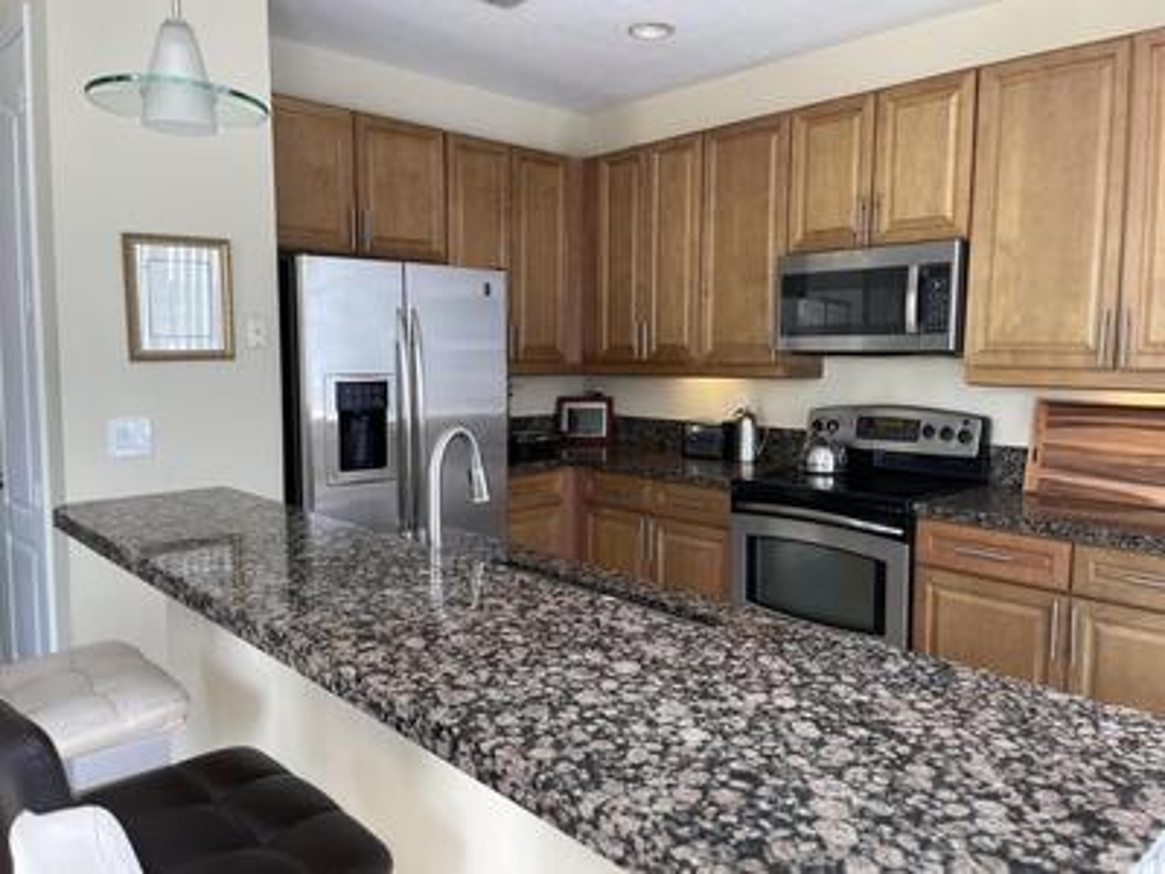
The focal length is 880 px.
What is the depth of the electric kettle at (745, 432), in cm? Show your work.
Endpoints: (739, 407), (748, 464)
True size ≈ 27.4 cm
Size in pixels = √((748 - 739)² + (464 - 407)²) = 58 px
Depth = focal length · true size / size in pixels = 880 · 27.4 / 58 = 415.7 cm
